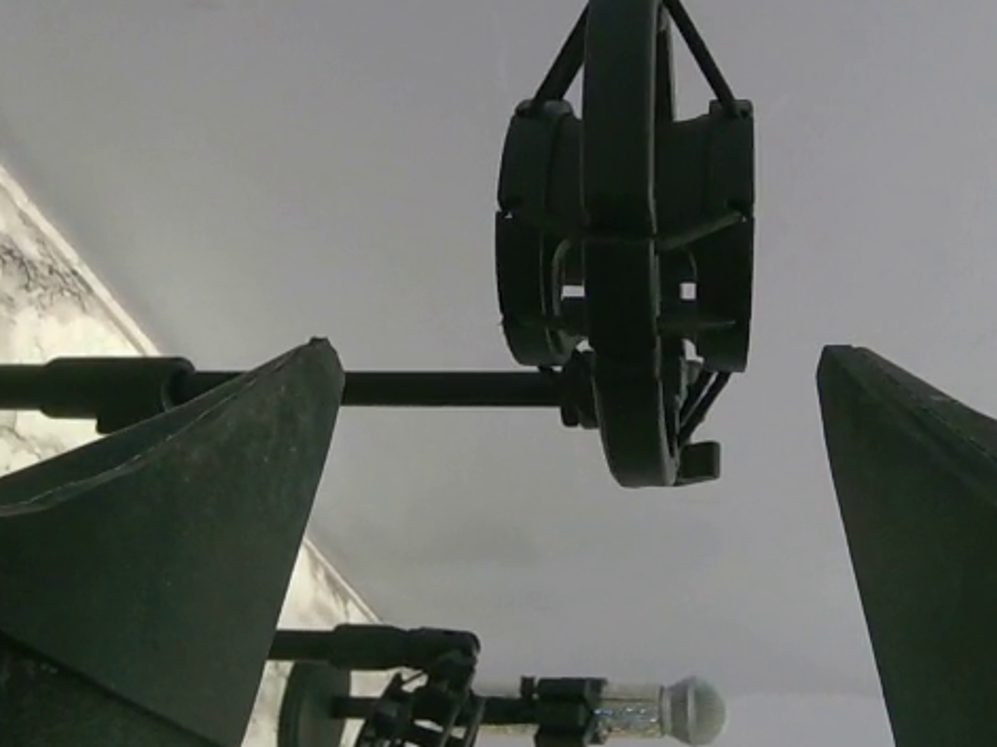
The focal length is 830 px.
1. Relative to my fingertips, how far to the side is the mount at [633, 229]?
right 9 millimetres
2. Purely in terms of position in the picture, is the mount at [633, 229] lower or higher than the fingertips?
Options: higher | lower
higher
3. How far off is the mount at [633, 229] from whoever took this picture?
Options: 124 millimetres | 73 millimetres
124 millimetres
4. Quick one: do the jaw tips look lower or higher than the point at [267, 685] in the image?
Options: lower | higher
higher
